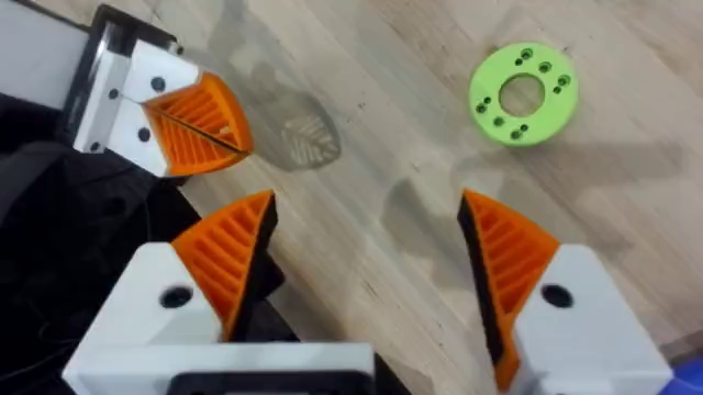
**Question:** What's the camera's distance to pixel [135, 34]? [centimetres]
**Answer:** 28.1

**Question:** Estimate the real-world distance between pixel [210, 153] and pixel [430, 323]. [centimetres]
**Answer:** 27.4

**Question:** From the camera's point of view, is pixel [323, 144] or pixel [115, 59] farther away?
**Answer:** pixel [323, 144]

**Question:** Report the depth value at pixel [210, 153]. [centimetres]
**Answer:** 28.3

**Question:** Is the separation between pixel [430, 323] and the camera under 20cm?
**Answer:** no

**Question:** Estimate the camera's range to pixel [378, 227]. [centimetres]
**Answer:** 42.1

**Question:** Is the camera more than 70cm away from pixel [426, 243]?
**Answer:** no

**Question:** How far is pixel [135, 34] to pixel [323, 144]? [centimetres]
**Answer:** 20.0

